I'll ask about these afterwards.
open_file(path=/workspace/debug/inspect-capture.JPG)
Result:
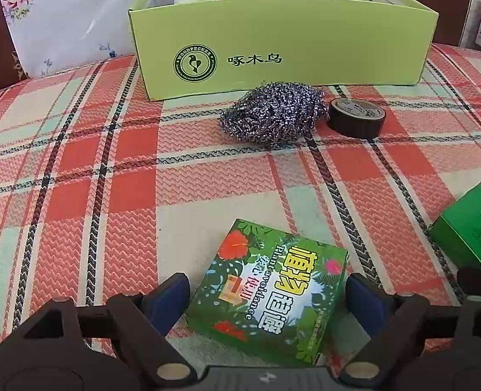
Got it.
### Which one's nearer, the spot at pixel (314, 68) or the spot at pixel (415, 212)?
The spot at pixel (415, 212).

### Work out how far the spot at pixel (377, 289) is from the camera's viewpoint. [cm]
11 centimetres.

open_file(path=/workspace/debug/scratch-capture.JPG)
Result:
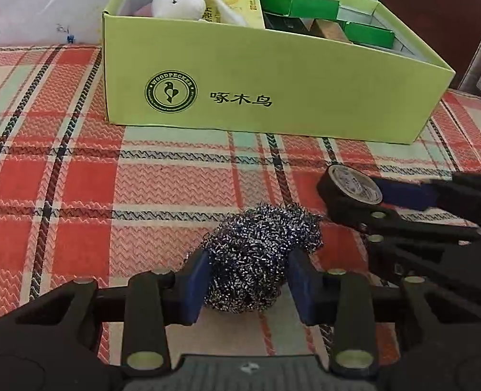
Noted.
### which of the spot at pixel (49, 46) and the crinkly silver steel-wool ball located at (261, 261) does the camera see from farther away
The spot at pixel (49, 46).

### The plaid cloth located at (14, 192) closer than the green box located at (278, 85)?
Yes.

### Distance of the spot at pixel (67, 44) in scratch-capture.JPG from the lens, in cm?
32 centimetres.

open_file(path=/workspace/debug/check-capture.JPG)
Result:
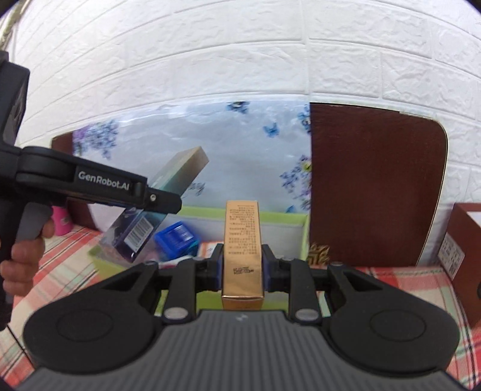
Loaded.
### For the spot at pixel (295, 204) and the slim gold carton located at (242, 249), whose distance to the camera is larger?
The spot at pixel (295, 204).

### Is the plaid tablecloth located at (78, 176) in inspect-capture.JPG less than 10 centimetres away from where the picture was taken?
No.

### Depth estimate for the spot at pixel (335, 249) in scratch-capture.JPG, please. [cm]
22 centimetres.

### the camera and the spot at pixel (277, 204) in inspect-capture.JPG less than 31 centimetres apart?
Yes.

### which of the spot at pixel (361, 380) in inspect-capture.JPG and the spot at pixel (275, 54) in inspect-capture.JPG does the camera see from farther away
The spot at pixel (275, 54) in inspect-capture.JPG.

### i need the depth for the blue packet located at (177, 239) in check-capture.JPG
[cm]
33 centimetres.

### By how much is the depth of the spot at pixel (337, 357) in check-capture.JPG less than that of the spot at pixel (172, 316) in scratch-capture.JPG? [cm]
6 centimetres.

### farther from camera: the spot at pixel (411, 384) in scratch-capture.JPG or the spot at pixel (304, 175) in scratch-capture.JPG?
The spot at pixel (304, 175) in scratch-capture.JPG.

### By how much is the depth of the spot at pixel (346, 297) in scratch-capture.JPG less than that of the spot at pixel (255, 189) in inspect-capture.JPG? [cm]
11 centimetres.

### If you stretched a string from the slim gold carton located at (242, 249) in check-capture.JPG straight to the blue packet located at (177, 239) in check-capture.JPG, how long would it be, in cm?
23 centimetres.

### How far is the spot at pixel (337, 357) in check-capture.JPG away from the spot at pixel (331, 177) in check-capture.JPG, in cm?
27 centimetres.

